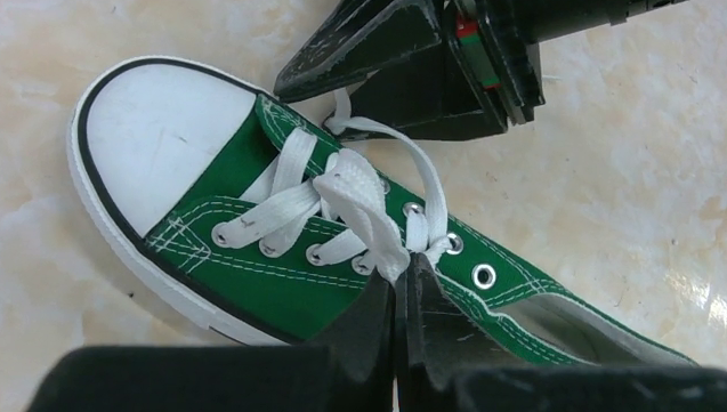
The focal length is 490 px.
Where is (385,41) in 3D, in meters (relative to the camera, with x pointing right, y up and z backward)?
(0.008, 0.060, -0.180)

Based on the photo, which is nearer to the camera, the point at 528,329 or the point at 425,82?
the point at 528,329

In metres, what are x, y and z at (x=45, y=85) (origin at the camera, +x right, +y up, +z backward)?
(-0.134, 0.051, -0.217)

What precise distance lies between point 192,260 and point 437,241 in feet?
0.28

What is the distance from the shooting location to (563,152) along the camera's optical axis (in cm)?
29.5

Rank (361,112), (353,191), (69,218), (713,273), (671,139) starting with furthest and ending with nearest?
(671,139) → (713,273) → (361,112) → (69,218) → (353,191)

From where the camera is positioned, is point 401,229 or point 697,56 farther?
point 697,56

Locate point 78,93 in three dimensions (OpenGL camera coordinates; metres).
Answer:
(-0.122, 0.049, -0.220)

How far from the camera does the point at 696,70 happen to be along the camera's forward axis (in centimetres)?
36.4

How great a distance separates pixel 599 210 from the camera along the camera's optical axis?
29.0 cm

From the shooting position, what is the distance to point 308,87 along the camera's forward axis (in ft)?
0.68

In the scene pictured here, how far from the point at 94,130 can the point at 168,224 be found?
0.04m

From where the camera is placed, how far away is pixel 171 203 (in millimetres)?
177

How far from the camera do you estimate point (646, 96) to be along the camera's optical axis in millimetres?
335

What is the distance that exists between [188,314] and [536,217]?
187mm

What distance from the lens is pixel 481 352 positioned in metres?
0.08

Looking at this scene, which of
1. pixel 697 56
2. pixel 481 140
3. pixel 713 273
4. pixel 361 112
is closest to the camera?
pixel 361 112

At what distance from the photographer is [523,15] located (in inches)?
7.34

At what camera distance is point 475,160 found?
27.3 cm

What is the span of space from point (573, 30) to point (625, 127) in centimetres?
16.1

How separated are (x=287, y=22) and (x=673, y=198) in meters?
0.27

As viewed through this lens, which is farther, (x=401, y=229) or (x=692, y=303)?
(x=692, y=303)
